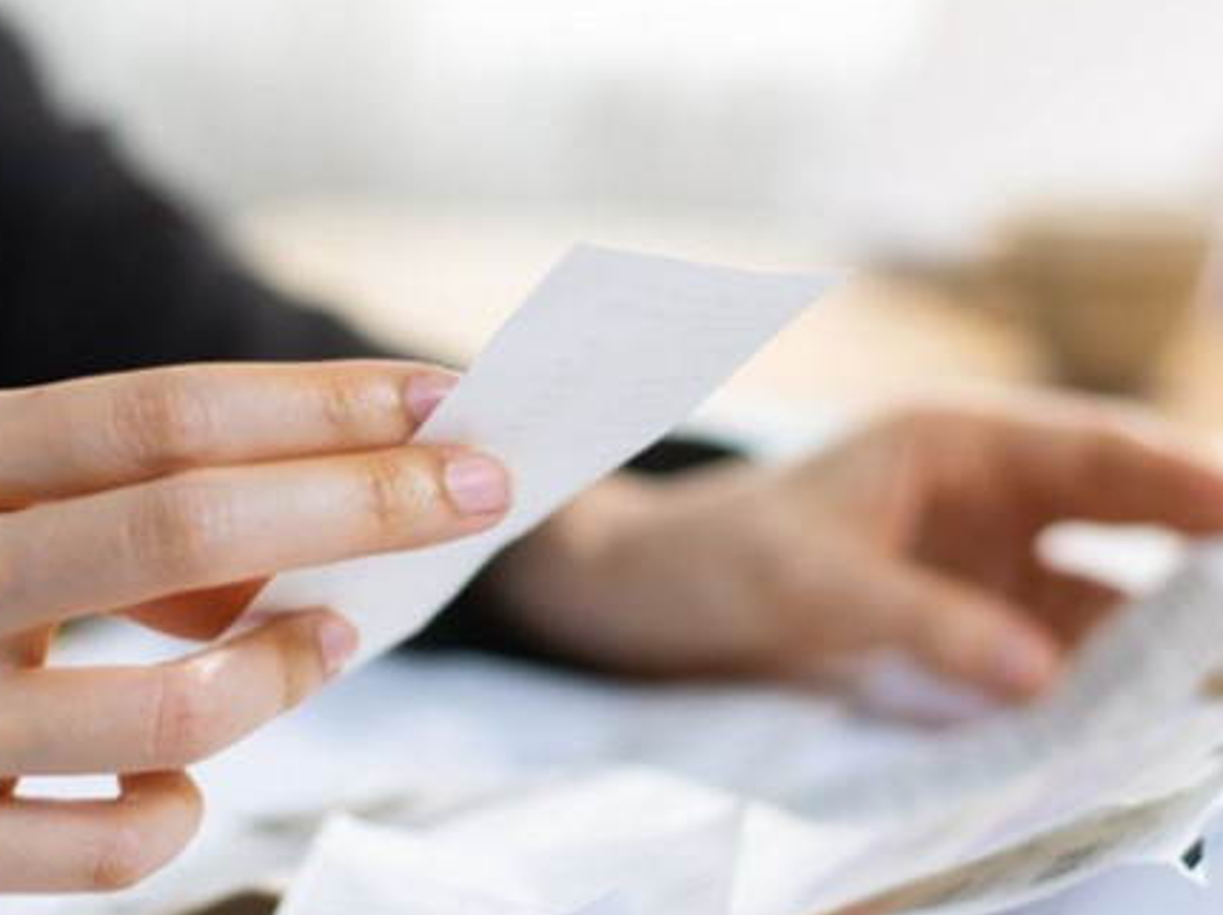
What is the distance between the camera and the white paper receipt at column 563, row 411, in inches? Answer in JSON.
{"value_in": 26.5}
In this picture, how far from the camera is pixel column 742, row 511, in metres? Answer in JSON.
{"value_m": 1.003}
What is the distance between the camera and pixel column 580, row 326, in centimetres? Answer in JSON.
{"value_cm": 65.5}
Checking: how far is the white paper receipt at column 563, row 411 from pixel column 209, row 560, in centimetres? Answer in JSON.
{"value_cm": 6.5}
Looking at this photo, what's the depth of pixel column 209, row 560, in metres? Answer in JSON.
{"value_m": 0.658}
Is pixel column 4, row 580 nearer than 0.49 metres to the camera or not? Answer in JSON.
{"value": false}
